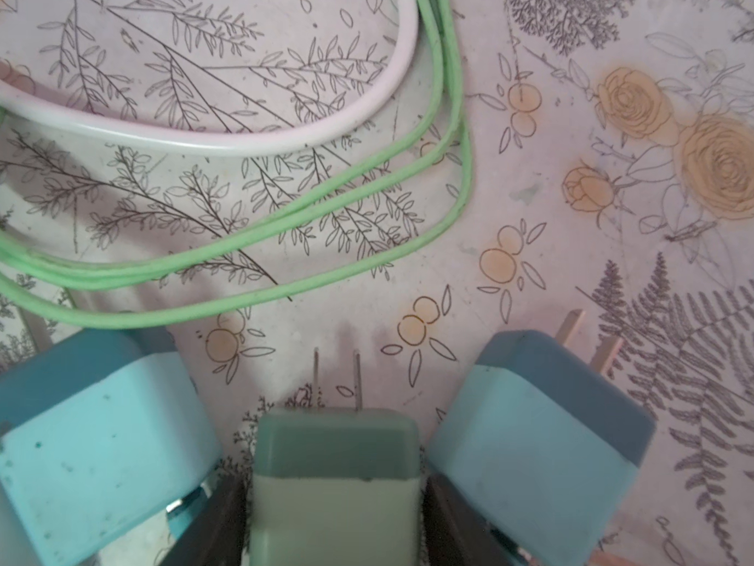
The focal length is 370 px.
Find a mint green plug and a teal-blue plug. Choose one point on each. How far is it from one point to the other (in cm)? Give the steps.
Mint green plug: pixel (334, 515), depth ≈ 8.1 cm
Teal-blue plug: pixel (93, 457), depth ≈ 8.4 cm
Offset across the image ≈ 5.6 cm
Depth offset = 8.4 - 8.1 = 0.3 cm
Straight-line distance = sqrt(offset across the image^2 + depth offset^2) = sqrt(5.6^2 + 0.3^2) = 5.6 cm
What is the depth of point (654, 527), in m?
0.12
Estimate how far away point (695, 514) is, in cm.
11.9
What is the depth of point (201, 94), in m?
0.13
